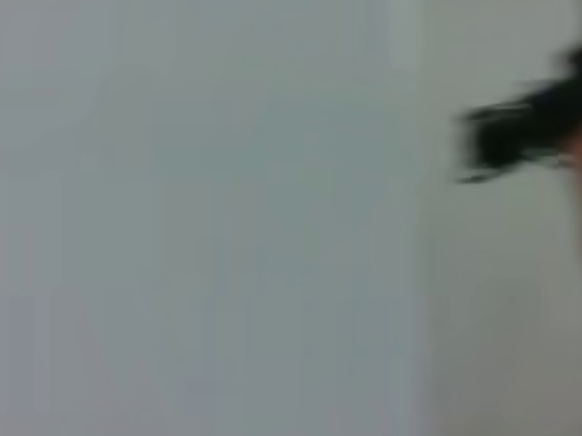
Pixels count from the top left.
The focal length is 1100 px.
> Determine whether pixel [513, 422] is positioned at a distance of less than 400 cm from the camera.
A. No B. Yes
B
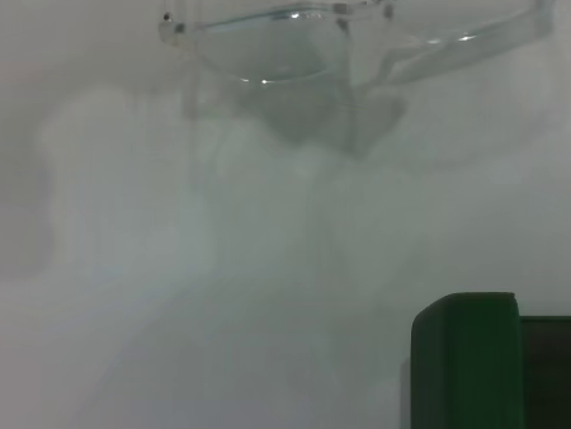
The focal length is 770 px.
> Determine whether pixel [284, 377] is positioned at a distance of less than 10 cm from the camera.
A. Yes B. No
B
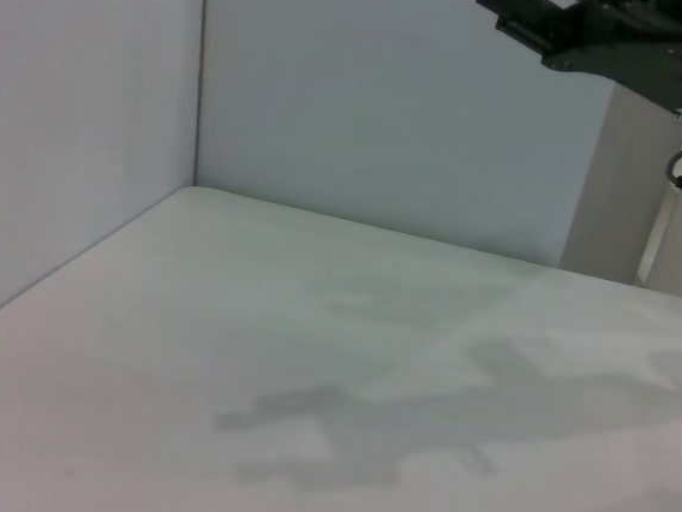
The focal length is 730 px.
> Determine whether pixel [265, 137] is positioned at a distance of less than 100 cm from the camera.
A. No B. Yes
B
